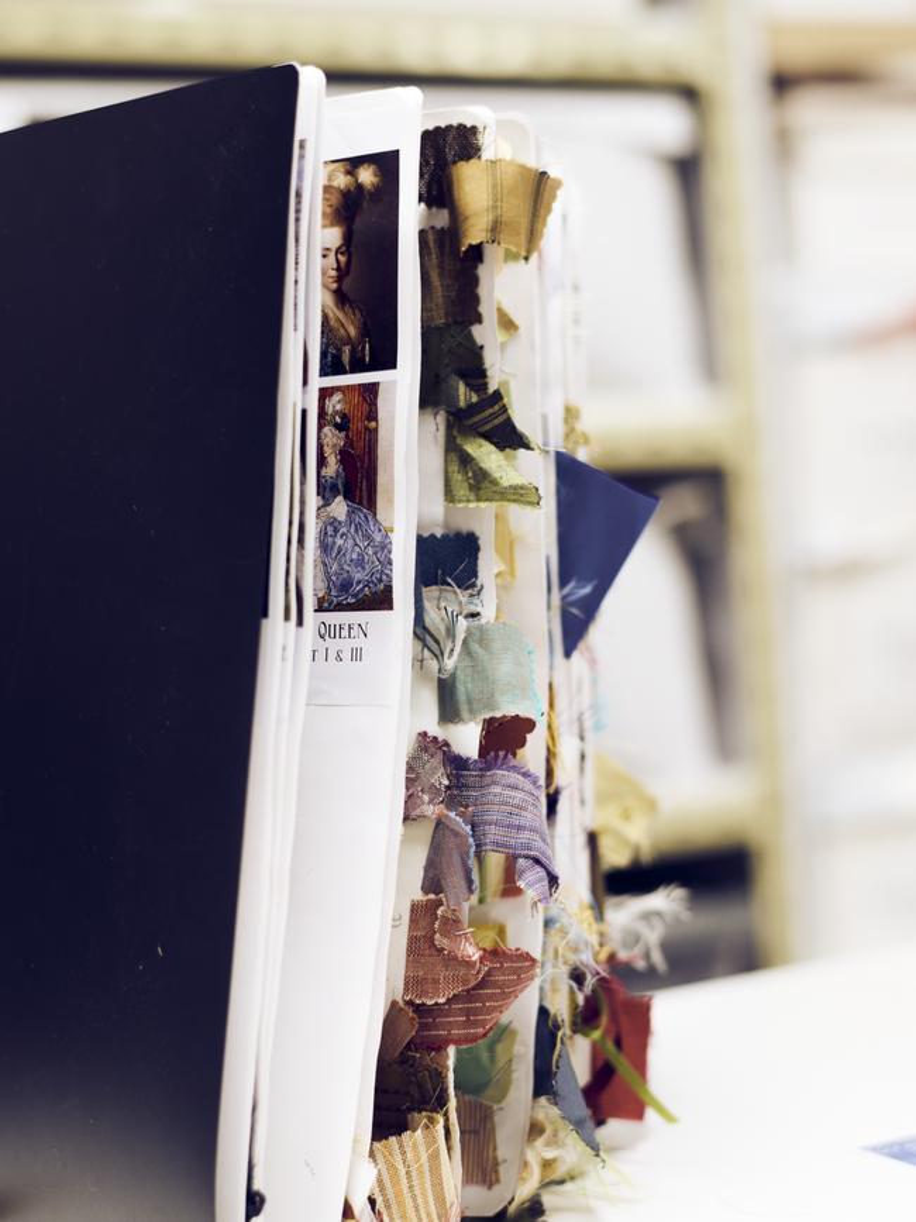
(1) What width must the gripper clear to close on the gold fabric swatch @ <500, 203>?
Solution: approximately 2.7 centimetres
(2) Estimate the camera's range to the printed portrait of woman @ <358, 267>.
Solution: approximately 51.1 centimetres
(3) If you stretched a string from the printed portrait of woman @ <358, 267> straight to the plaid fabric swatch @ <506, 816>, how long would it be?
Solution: approximately 15.3 centimetres
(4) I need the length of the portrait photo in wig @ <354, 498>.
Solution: approximately 6.1 centimetres
